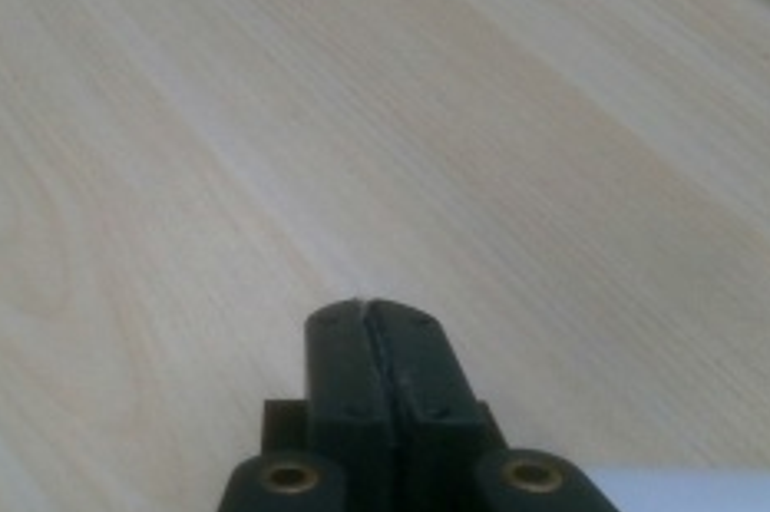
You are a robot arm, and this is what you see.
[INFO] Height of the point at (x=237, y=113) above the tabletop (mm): 0
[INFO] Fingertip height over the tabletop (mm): 25
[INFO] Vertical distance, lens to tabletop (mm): 127
